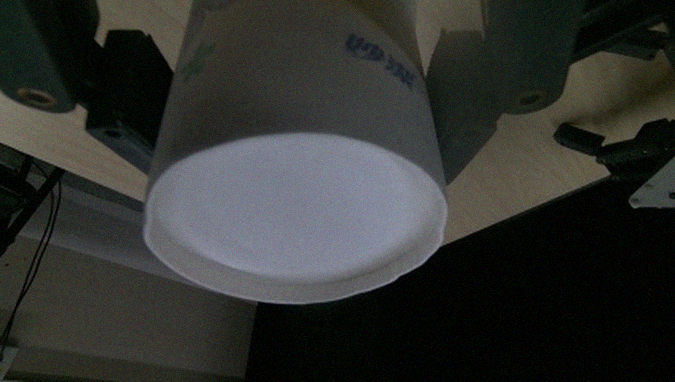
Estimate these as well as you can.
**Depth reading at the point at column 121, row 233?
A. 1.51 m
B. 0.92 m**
A. 1.51 m

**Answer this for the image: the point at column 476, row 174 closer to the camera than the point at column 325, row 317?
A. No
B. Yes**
B. Yes

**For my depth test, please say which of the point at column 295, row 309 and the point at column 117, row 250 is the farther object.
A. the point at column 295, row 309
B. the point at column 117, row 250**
B. the point at column 117, row 250

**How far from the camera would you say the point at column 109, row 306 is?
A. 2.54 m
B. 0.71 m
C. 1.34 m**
C. 1.34 m

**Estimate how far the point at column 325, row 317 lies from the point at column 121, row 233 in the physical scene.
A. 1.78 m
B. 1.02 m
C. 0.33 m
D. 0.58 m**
B. 1.02 m

